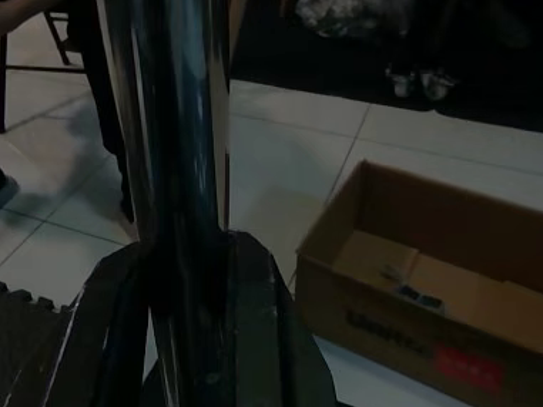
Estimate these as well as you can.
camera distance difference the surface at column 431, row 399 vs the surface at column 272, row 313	768 millimeters
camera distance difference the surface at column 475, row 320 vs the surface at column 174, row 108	859 millimeters
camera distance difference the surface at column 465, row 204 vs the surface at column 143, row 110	877 millimeters
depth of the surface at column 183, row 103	83 millimeters
